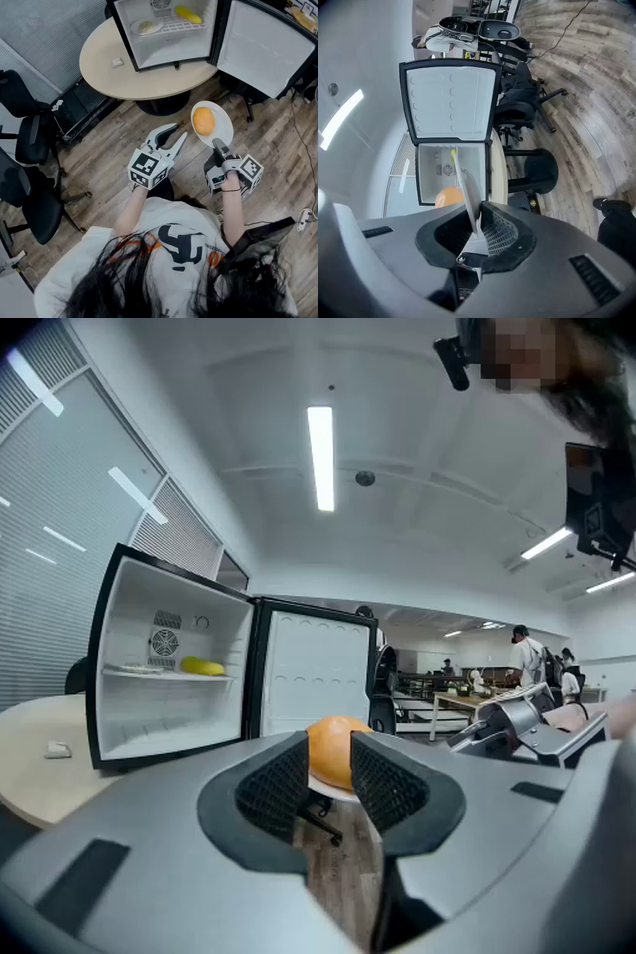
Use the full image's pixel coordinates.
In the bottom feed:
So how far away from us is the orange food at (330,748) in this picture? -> 15.5cm from the camera.
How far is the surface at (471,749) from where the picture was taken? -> It's about 12.3cm away.
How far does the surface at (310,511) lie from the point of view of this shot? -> The camera is 273.2cm from the surface at (310,511).
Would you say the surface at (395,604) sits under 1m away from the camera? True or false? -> false
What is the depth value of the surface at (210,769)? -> Around 6.1cm.
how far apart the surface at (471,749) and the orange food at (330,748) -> The distance is about 13.1cm.
